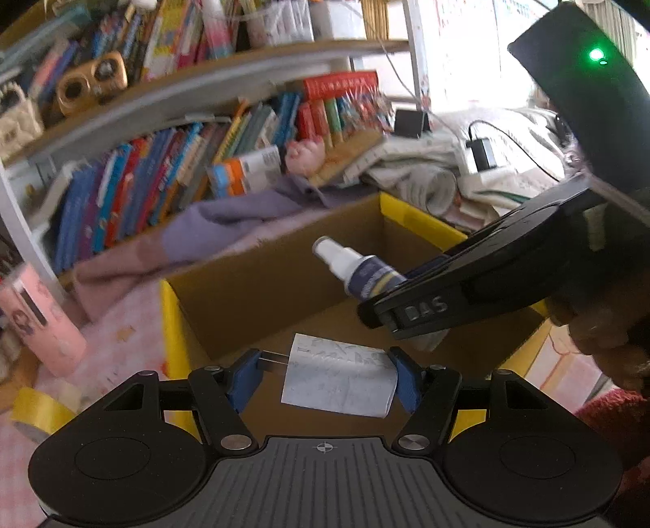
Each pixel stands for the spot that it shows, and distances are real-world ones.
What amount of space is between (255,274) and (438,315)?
8.28 inches

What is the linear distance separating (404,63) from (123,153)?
804mm

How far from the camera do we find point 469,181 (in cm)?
48.9

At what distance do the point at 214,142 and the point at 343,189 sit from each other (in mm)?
292

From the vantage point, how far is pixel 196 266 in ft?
0.837

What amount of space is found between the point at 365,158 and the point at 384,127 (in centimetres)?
18.8

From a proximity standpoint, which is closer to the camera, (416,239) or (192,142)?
(416,239)

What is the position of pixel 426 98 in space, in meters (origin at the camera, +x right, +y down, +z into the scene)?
(0.254, -0.464, 0.644)

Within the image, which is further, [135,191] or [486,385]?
[135,191]

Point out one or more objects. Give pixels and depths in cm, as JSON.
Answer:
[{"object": "white charger plug", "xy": [339, 380], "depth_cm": 12.6}, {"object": "bottle", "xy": [366, 276], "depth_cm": 19.4}, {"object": "open cardboard box", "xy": [171, 325], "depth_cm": 20.3}]

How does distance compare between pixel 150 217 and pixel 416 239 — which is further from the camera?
pixel 150 217

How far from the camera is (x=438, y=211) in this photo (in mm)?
497

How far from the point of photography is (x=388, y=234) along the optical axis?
0.329 m

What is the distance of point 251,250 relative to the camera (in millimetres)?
274

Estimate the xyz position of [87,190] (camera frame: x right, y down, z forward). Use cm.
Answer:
(-49.4, -18.6, 46.1)

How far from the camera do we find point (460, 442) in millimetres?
57

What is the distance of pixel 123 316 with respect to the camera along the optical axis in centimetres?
40.8

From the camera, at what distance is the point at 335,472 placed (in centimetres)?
5.2
